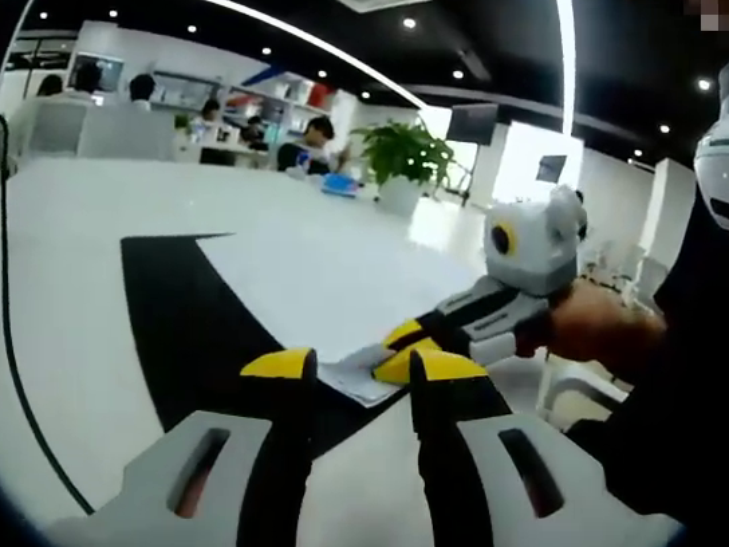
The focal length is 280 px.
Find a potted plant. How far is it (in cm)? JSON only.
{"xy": [406, 158], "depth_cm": 86.7}
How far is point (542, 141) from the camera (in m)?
4.326
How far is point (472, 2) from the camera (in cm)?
212.6
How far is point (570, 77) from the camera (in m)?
2.328
